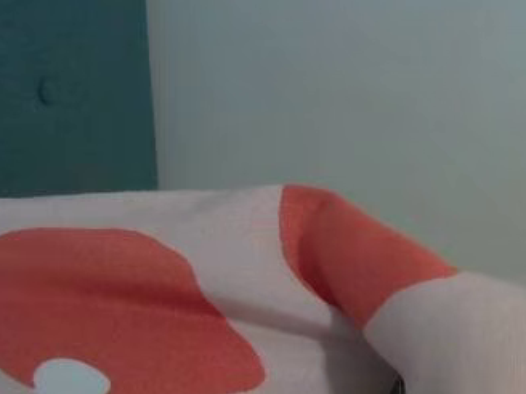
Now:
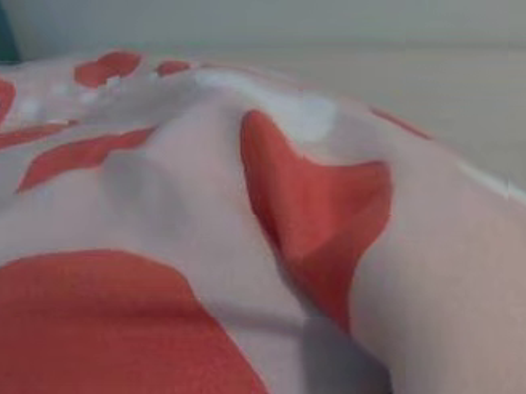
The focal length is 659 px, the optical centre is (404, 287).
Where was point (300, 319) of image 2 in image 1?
moved
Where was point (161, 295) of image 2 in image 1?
moved
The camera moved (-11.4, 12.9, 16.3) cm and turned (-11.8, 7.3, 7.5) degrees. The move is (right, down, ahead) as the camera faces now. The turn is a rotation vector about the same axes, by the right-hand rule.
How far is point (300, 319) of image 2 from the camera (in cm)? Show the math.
Same point in image 1: it moved, so can't triangulate
Estimated depth ≈ 10.8 cm
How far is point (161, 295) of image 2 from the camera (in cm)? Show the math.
Same point in image 1: it moved, so can't triangulate
Estimated depth ≈ 10.9 cm
